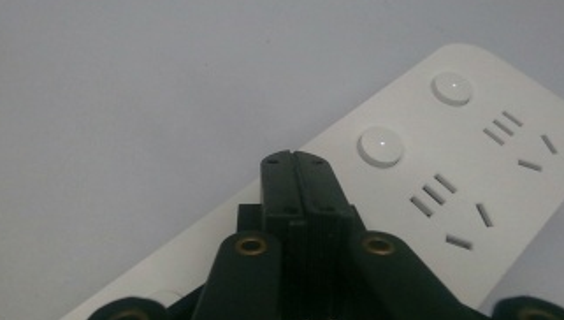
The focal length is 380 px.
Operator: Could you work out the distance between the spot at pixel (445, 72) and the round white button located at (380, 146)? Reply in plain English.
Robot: That's roughly 48 mm.
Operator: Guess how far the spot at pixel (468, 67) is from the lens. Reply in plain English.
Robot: Looks like 157 mm.
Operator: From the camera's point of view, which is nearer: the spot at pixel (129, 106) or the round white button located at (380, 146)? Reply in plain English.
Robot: The round white button located at (380, 146) sits closer.
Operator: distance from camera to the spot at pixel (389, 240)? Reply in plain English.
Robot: It's 71 mm away.
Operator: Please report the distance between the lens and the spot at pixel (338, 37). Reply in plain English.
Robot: About 206 mm from the camera.
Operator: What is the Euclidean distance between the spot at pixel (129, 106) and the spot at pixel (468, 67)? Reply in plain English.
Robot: Roughly 143 mm.
